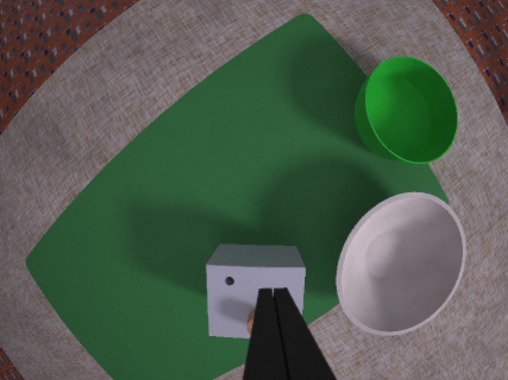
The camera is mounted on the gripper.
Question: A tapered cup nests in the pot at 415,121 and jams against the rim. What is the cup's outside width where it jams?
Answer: 0.105 m.

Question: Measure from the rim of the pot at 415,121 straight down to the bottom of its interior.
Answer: 0.045 m.

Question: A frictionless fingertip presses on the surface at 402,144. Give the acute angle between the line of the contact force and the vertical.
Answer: 0°.

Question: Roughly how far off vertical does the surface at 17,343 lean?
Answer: 90°.

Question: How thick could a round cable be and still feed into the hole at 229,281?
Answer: 0.008 m.

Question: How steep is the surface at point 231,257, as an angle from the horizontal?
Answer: 90°.

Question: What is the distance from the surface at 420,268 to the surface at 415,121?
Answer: 0.167 m.

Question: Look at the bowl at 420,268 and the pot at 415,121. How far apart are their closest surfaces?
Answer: 0.027 m.

